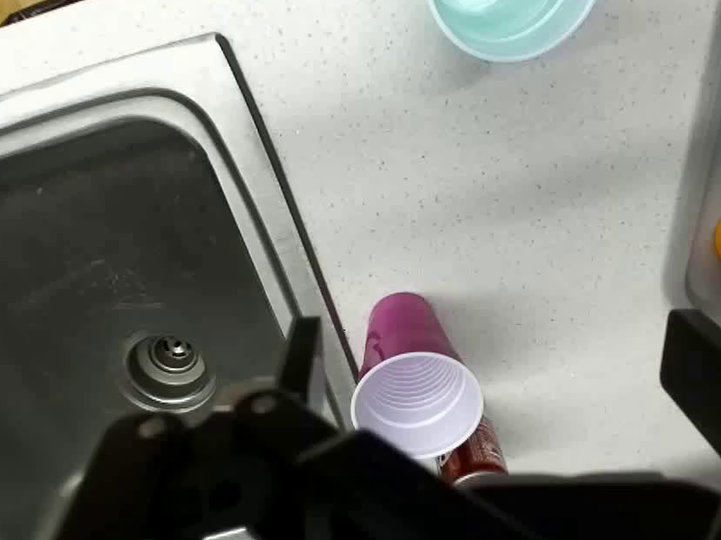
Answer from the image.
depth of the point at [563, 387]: 59 cm.
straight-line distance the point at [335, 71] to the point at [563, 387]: 35 cm.
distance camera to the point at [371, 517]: 8 cm.
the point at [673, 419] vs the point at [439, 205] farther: The point at [673, 419].
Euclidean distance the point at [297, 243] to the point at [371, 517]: 43 cm.
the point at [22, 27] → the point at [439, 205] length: 32 cm.
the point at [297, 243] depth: 51 cm.
